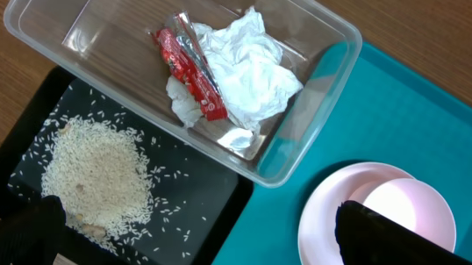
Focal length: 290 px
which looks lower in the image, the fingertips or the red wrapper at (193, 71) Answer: the fingertips
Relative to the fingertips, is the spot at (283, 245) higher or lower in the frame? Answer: lower
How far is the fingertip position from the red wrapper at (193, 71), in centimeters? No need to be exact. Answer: 24
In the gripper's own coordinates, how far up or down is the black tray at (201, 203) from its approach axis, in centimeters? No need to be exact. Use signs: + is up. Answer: -19
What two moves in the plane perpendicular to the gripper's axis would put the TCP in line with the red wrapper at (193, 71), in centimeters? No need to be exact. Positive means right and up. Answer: -1, -3
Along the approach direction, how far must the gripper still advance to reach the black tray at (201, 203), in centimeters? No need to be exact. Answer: 20
